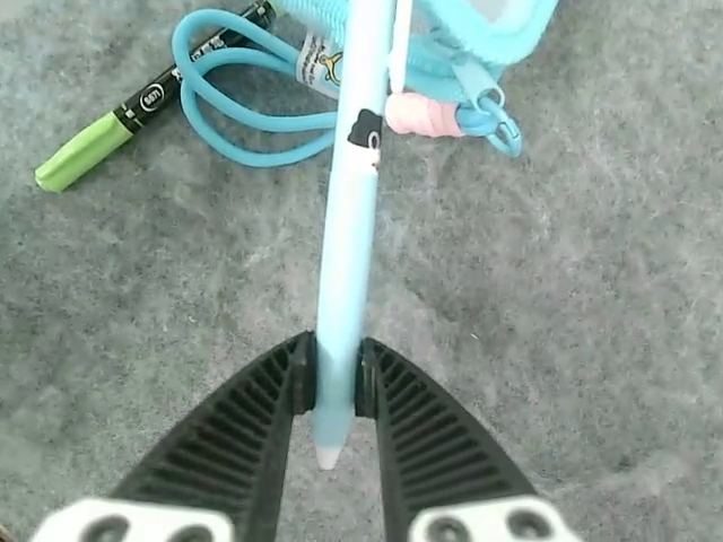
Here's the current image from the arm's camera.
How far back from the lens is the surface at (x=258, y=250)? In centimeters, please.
I'd estimate 21.8 centimeters.
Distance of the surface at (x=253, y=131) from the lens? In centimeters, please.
Close to 21.7 centimeters.
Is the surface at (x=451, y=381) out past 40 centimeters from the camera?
no
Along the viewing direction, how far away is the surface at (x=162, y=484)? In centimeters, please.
8.2 centimeters or so.
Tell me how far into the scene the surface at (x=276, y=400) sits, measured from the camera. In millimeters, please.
I'd say 111 millimeters.
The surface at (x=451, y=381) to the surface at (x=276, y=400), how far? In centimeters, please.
12.9 centimeters
